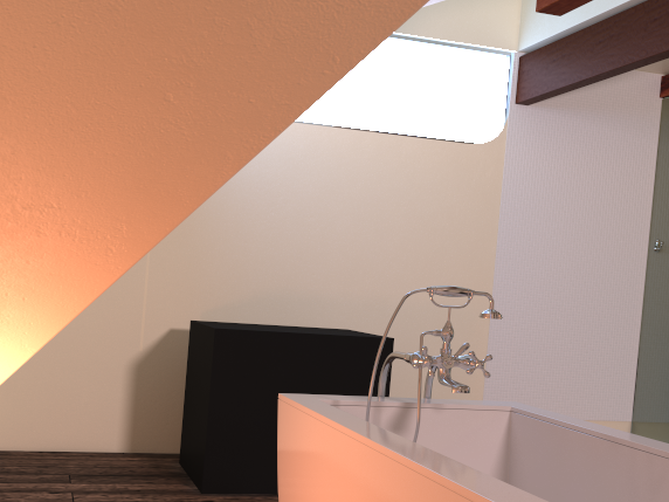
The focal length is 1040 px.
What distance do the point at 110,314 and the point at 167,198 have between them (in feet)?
13.0

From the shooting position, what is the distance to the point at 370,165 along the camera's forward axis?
615 cm

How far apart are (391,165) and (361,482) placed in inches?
159

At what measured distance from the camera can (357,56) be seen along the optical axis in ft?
5.26

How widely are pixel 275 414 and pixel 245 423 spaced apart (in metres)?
0.15

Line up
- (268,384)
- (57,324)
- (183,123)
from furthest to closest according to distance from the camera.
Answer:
1. (268,384)
2. (57,324)
3. (183,123)

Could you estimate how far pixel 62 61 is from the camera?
1.57 metres

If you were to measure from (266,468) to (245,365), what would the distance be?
499 mm

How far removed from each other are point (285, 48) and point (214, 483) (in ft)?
11.5

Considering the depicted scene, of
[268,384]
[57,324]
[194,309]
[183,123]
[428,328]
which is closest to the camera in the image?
[183,123]

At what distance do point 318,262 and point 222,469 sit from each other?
1.64 metres

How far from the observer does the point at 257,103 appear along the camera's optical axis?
1.68m

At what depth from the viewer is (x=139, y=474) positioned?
16.8ft

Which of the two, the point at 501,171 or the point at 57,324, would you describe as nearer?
the point at 57,324

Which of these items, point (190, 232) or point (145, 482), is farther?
point (190, 232)

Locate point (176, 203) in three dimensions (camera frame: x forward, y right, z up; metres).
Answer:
(1.91, -0.29, 0.09)

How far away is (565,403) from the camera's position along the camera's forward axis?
6469 mm

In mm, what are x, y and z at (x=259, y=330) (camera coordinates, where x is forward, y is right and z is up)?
(4817, -349, -370)

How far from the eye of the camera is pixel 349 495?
2380 millimetres

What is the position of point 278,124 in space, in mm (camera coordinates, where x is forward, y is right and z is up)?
(1731, -90, 206)

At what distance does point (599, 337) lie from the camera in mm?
6534

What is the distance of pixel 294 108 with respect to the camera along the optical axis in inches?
66.9

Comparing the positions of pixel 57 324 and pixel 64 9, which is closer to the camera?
pixel 64 9
